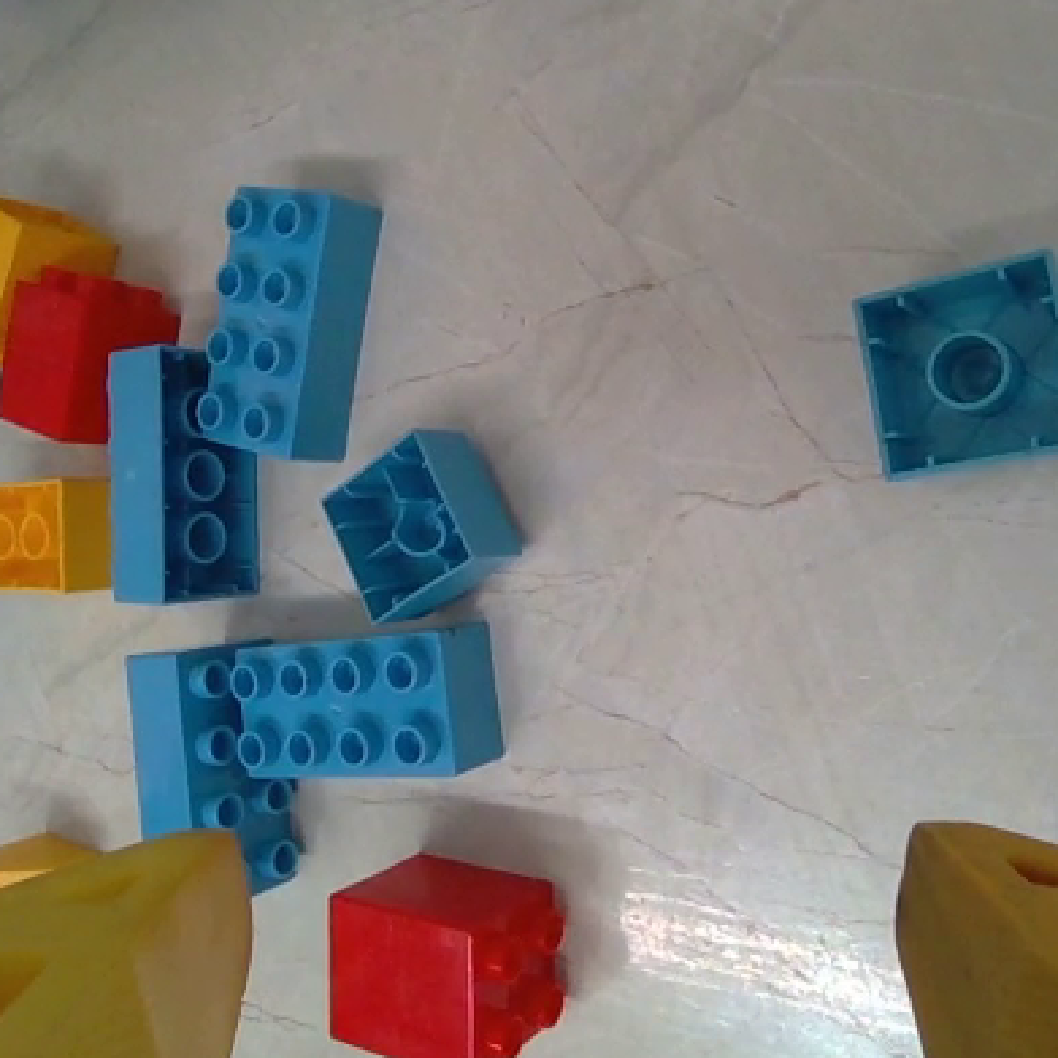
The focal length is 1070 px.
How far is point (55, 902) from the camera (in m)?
0.08
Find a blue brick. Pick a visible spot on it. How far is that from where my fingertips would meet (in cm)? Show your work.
Where the fingertips would meet: pixel (569, 886), depth ≈ 9.3 cm
Blue brick: pixel (972, 353), depth ≈ 17.6 cm
Ahead = object depth − fingertip depth = 17.6 − 9.3 = 8.3 cm
Right of the fingertips ≈ 6.8 cm
Down from the fingertips ≈ -5.7 cm
Straight-line distance = √(ahead² + right² + down²) = √(8.3² + 6.8² + (-5.7)²) = 12.1 cm
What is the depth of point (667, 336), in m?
0.22
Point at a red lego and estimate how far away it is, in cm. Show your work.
Position in the image: (442, 943)
Edge pixels: (331, 970), (556, 970)
Size in pixels = 556 − 331 = 225 px
Physical size ≈ 4.8 cm
Depth = focal length × physical size ÷ size in pixels = 1070 × 4.8 ÷ 225 = 22.8 cm
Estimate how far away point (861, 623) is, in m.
0.20
